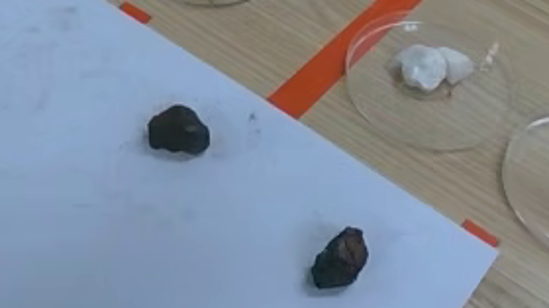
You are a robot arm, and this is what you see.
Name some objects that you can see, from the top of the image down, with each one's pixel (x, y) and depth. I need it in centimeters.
white rock: [422, 67]; 40.2 cm
white rock: [459, 67]; 41.1 cm
clear petri dish: [463, 116]; 40.1 cm
dark brown rock: [177, 128]; 35.4 cm
dark brown rock: [340, 263]; 31.9 cm

